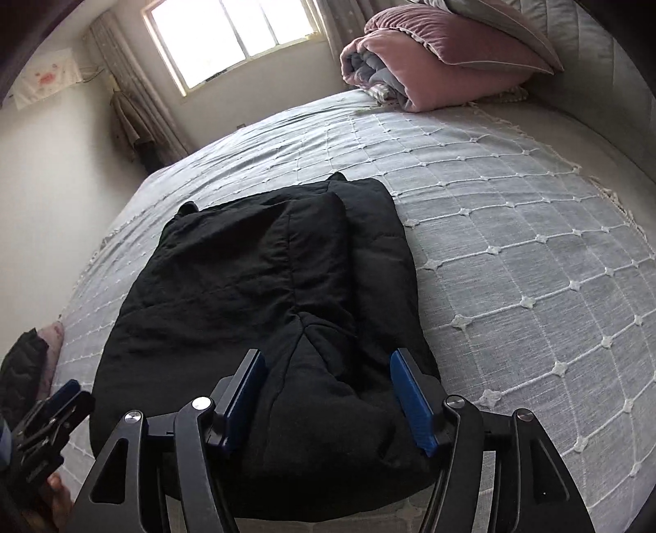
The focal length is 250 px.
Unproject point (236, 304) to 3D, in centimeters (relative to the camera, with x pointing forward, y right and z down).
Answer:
(18.9, -7.2, 1.4)

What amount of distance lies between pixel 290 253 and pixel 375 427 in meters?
0.15

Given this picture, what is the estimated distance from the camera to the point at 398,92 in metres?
0.56

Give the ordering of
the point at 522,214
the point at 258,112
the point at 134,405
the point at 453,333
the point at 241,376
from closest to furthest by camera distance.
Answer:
the point at 241,376 → the point at 134,405 → the point at 453,333 → the point at 522,214 → the point at 258,112

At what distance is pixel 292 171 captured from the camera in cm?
48.4

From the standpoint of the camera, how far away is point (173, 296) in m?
0.21

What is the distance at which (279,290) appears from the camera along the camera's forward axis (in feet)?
0.60

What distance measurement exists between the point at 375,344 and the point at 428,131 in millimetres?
521

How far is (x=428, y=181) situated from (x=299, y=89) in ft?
7.06

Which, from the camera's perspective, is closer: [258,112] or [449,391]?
[449,391]

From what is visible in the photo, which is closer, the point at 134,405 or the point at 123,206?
the point at 134,405

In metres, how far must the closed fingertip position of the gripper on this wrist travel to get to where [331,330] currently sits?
0.02

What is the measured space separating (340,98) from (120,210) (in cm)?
187.9

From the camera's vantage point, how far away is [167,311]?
0.20 m

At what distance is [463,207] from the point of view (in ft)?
0.95

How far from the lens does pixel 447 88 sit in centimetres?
46.6

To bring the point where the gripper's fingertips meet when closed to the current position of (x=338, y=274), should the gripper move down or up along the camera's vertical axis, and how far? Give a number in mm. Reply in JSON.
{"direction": "up", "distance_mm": 45}

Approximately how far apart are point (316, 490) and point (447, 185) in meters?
0.38

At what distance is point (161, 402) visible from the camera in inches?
5.66

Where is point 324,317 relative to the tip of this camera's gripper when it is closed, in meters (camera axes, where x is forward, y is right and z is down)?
(0.031, -0.004, -0.017)

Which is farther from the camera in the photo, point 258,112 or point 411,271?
point 258,112

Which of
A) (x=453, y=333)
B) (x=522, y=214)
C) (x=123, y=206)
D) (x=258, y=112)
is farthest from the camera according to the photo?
(x=258, y=112)

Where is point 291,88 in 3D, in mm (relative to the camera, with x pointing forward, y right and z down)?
(1730, -332, -1752)

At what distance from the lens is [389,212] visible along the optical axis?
246mm

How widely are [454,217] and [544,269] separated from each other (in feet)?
0.43

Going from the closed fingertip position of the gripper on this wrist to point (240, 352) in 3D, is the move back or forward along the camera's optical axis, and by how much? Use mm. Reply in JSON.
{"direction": "forward", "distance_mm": 38}

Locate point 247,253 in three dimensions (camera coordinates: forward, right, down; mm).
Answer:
(220, -73, -30)
